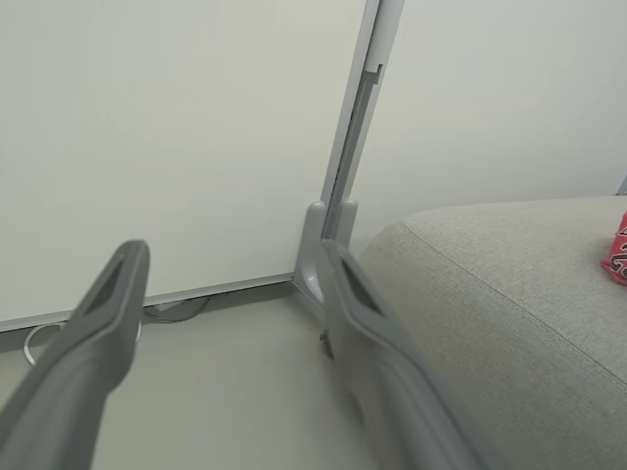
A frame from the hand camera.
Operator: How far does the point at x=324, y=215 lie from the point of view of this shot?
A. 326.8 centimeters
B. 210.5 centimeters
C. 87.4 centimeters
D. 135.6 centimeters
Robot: C
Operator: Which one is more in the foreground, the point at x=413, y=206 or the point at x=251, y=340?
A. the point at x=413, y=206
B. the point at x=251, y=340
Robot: B
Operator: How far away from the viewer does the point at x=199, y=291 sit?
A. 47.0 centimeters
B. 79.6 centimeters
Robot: B
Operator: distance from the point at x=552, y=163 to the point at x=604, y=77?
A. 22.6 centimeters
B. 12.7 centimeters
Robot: A
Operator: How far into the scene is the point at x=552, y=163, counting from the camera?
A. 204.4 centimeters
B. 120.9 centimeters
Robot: B
